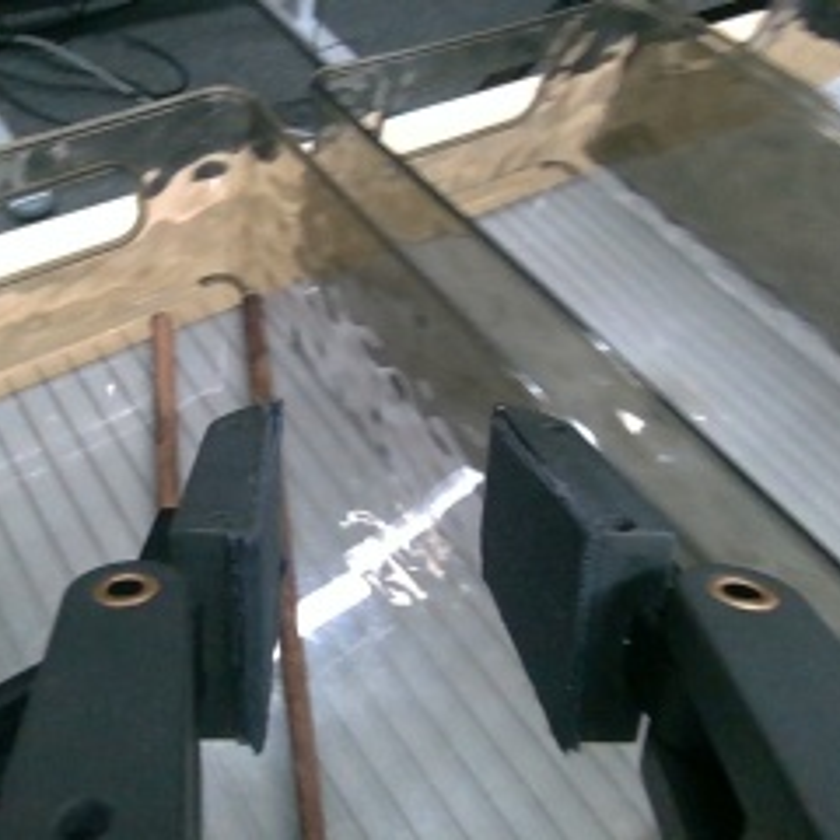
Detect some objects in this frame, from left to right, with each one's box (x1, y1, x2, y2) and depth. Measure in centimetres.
brown wooden stick: [150, 312, 182, 511], 25.7 cm
brown wooden stick: [242, 290, 326, 840], 26.9 cm

